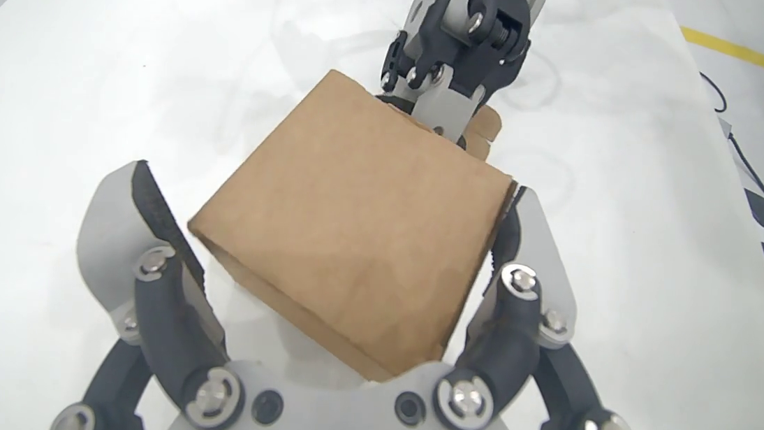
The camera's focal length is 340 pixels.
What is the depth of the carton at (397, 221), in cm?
11.2
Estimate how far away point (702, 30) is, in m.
1.34
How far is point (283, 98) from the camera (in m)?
0.23
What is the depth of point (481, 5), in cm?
12.7
